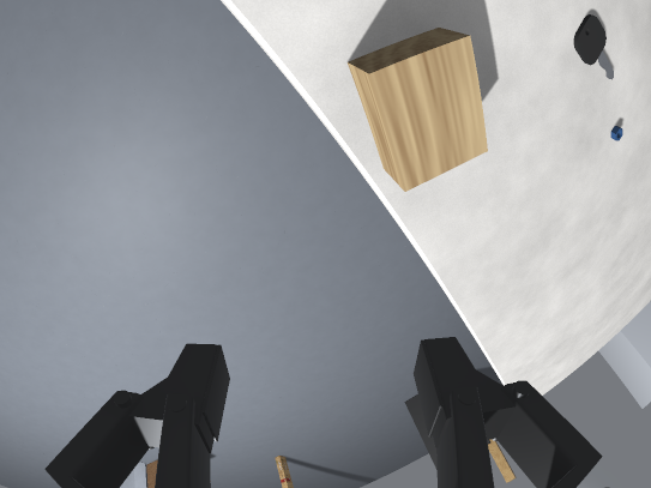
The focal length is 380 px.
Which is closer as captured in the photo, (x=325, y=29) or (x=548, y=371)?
(x=325, y=29)

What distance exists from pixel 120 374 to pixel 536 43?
196.4 cm

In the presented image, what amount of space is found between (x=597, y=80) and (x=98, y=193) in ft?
4.101

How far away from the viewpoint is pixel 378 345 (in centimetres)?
201.4

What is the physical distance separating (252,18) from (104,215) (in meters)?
1.207

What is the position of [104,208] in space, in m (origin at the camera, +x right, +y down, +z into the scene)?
(-0.723, -0.117, 1.080)

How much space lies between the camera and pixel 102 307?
1314 mm

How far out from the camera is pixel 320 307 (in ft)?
5.482

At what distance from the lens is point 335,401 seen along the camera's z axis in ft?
7.508

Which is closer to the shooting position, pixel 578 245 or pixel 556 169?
pixel 556 169

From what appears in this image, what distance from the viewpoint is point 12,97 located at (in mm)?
763

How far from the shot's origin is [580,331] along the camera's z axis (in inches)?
16.46

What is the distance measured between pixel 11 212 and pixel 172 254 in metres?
0.620

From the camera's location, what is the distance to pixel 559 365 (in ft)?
1.551

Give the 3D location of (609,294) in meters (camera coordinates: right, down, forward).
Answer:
(0.364, 0.065, 0.382)

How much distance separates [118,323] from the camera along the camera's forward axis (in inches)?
54.55
